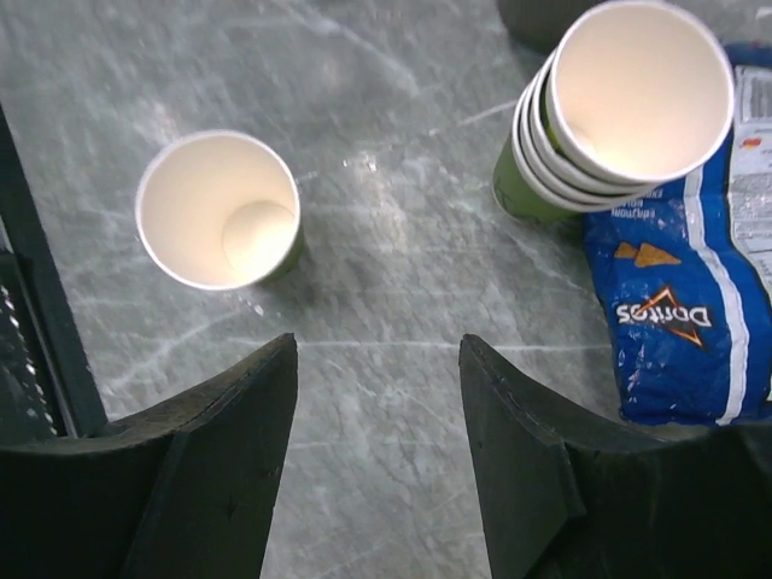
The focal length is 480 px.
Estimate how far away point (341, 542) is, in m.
0.354
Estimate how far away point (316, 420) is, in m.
0.359
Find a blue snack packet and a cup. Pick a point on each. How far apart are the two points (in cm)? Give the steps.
Blue snack packet: pixel (679, 258), depth ≈ 33.4 cm
Cup: pixel (642, 93), depth ≈ 24.2 cm
Difference in the image plane ≈ 10.9 cm
Depth difference = 33.4 - 24.2 = 9.2 cm
Straight-line distance = sqrt(difference in the image plane^2 + depth difference^2) = sqrt(10.9^2 + 9.2^2) = 14.3 cm
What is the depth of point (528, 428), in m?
0.077
